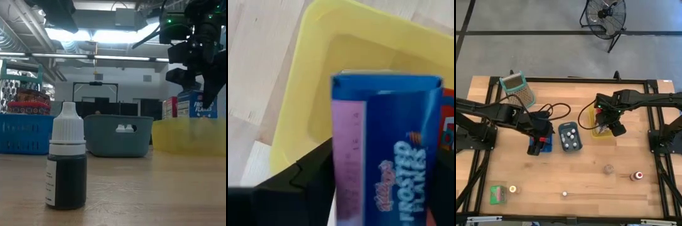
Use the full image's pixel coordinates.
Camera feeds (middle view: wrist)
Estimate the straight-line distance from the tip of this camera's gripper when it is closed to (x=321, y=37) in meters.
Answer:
0.12

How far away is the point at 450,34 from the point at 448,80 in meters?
0.04

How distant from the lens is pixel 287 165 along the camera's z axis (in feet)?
0.70

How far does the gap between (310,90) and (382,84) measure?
13.8 cm

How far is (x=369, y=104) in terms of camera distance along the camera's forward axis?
0.224 feet

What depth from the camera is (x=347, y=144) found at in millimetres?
73

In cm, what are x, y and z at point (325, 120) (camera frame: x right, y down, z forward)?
(-1.5, 0.7, 20.2)

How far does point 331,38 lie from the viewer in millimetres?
187

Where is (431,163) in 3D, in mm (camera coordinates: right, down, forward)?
(33, 18, 73)

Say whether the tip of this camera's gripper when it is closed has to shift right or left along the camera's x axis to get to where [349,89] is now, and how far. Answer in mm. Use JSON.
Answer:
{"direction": "left", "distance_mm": 18}

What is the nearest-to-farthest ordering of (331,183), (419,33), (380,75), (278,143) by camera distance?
(380,75)
(331,183)
(419,33)
(278,143)

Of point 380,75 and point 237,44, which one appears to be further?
point 237,44

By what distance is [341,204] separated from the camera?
0.08m

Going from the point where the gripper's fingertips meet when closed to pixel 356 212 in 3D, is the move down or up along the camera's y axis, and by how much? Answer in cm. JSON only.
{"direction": "down", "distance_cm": 2.0}

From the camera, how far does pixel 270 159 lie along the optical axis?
21.4 cm

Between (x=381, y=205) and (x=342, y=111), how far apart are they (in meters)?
0.04

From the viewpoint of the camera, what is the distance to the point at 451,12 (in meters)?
0.18

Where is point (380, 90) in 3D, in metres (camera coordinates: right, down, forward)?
(0.013, -0.008, 0.067)

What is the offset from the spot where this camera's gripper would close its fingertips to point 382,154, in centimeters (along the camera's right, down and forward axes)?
(-0.6, -0.3, -3.7)

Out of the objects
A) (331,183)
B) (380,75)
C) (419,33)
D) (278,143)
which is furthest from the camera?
(278,143)

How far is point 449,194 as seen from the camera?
7.0 cm

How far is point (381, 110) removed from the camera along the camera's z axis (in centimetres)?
6.8

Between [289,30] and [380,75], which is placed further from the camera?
[289,30]

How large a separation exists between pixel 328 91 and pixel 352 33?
0.188 feet

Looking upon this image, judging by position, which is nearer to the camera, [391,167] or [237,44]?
[391,167]

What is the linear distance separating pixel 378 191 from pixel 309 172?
2.6 cm
